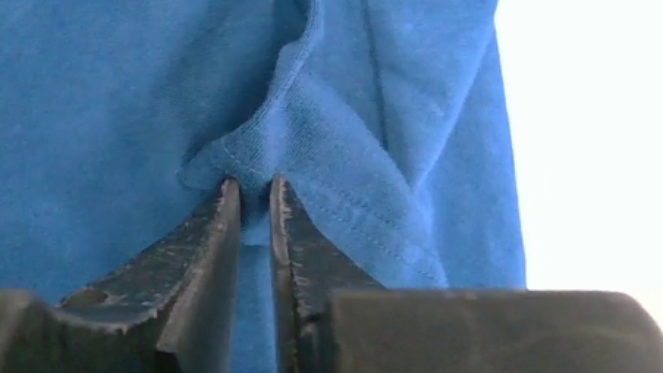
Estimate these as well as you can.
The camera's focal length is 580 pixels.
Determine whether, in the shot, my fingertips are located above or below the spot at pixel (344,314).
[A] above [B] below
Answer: A
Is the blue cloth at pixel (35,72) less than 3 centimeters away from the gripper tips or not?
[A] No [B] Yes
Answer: A
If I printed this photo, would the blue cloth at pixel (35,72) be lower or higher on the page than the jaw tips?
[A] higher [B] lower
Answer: A
